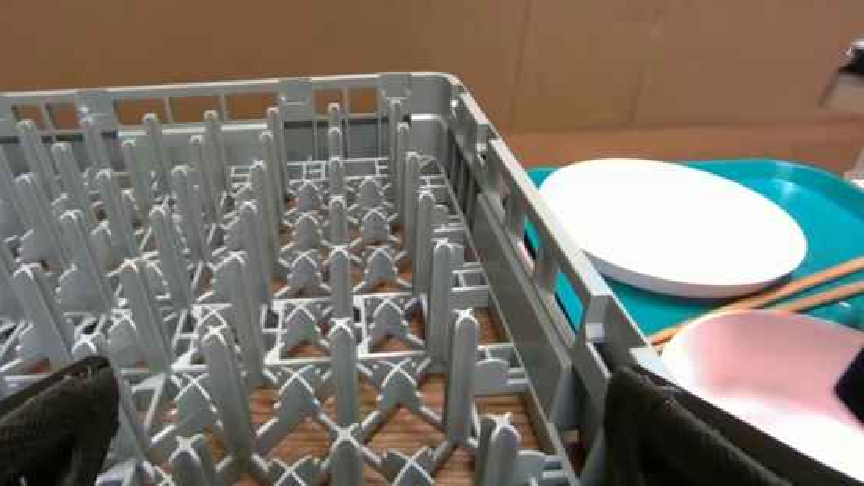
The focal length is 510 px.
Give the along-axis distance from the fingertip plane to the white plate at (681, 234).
0.275 m.
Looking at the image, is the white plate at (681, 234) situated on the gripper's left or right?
Confirmed: right.
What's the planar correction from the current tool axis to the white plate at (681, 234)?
The gripper should go 0.249 m to the right and 0.122 m down.
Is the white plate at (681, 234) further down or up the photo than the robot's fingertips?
The white plate at (681, 234) is further up in the photo.
